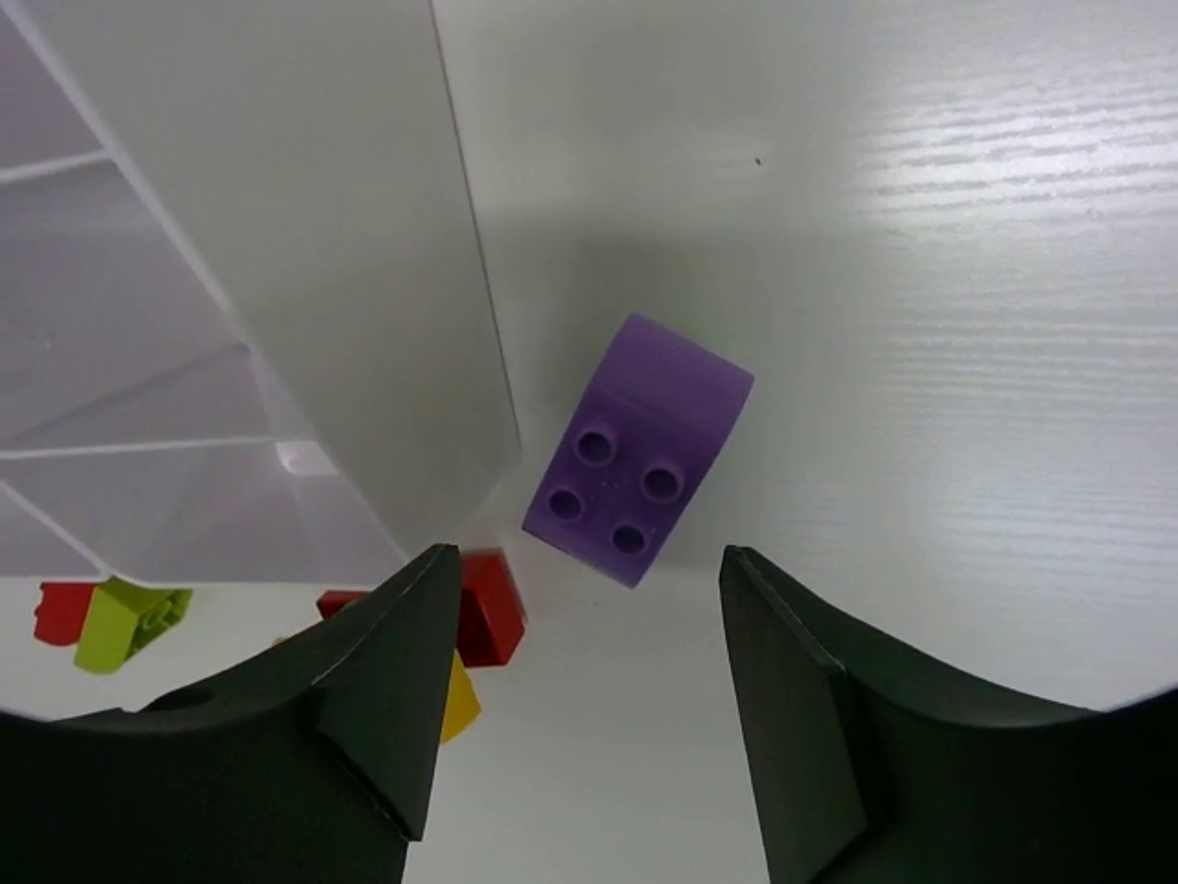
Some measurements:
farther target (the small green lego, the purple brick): The small green lego
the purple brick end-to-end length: 0.056 meters
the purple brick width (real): 0.031 meters
